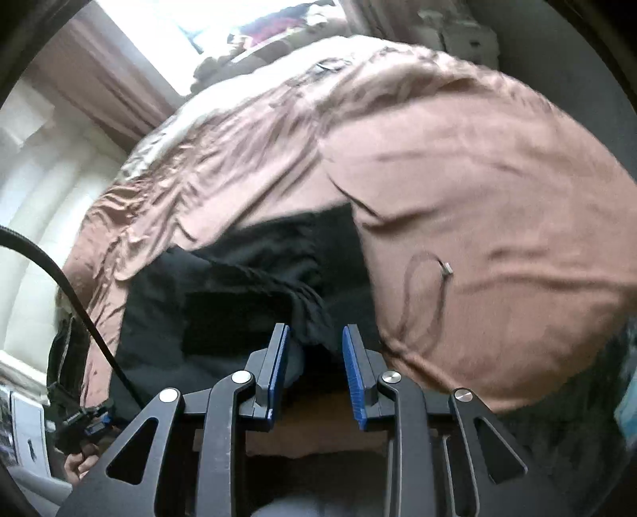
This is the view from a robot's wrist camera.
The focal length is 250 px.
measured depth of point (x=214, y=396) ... 2.7 in
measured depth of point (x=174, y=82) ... 44.7 in
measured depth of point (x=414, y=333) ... 7.6 in
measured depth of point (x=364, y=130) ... 14.2 in
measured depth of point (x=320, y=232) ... 10.3 in
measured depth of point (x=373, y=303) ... 7.9 in
